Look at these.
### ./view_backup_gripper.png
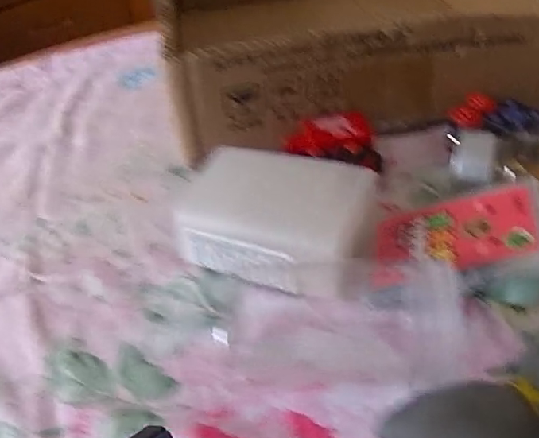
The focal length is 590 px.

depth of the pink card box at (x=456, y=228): 26.2 cm
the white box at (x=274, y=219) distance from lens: 26.0 cm
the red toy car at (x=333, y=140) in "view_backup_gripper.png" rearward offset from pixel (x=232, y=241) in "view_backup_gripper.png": 5.5 cm
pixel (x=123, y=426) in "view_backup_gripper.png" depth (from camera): 23.1 cm
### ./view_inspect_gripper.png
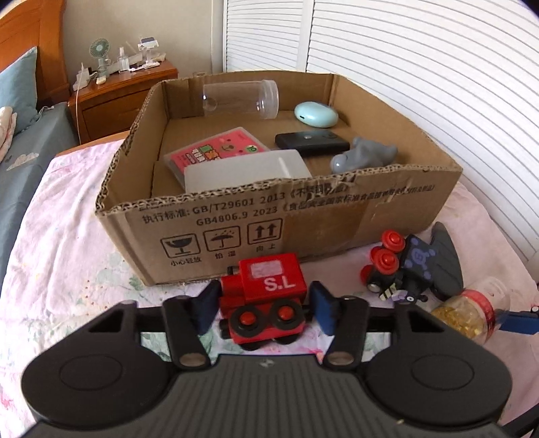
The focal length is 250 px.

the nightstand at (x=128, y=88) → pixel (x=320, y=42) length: 71.8 cm
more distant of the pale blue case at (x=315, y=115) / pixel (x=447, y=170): The pale blue case at (x=315, y=115)
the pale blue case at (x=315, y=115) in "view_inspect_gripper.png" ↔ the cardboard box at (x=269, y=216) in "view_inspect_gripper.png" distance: 20.9 cm
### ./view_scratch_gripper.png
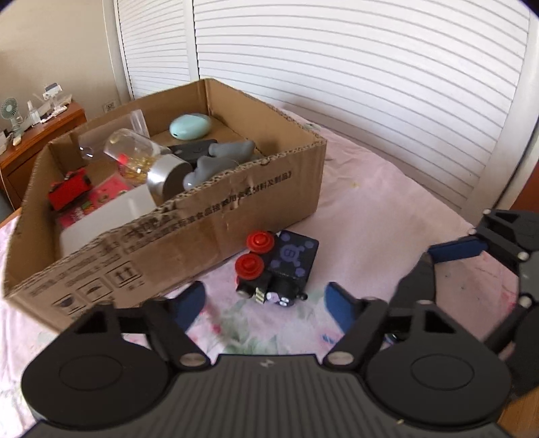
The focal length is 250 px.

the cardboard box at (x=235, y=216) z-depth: 16.2 cm
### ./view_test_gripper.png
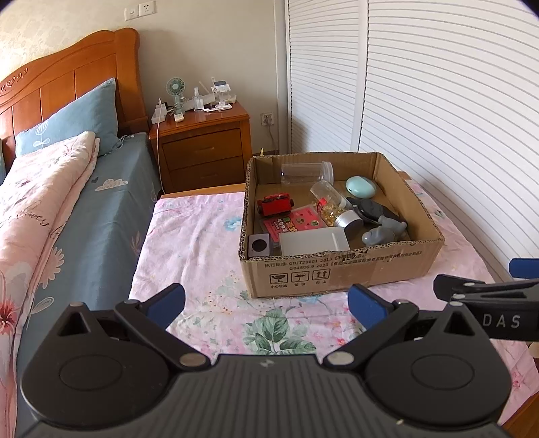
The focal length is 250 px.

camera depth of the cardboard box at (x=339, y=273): 27.5 cm
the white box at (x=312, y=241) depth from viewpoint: 30.0 cm
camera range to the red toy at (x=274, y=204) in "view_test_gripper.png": 35.9 cm
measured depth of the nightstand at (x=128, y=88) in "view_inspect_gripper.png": 75.4 cm
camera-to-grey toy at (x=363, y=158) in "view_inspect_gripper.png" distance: 16.3 cm
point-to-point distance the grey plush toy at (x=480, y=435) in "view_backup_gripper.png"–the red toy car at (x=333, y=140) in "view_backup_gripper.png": 19.0 cm
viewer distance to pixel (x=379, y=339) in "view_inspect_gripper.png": 14.0 cm
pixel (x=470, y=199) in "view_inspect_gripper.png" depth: 24.3 cm
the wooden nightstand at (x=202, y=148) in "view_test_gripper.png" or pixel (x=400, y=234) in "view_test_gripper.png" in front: Pixel (x=400, y=234) in "view_test_gripper.png"
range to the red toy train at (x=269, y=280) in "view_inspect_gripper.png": 13.9 cm
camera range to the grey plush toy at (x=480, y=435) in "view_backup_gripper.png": 16.9 cm
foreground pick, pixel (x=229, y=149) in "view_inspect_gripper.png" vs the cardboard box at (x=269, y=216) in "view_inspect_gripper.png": The cardboard box at (x=269, y=216) in "view_inspect_gripper.png"
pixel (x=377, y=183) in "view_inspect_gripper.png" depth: 13.4 cm
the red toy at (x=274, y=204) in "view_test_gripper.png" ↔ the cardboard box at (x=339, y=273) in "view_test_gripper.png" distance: 14.0 cm
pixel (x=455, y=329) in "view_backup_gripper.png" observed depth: 20.2 cm
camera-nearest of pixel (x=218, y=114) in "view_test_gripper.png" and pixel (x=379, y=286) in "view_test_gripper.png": Pixel (x=379, y=286) in "view_test_gripper.png"
